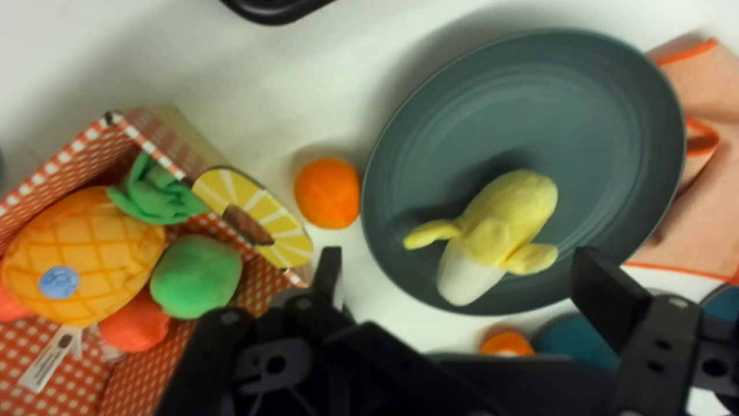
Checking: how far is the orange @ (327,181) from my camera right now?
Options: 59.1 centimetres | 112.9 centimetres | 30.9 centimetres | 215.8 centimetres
30.9 centimetres
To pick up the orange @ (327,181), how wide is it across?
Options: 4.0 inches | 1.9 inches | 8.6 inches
1.9 inches
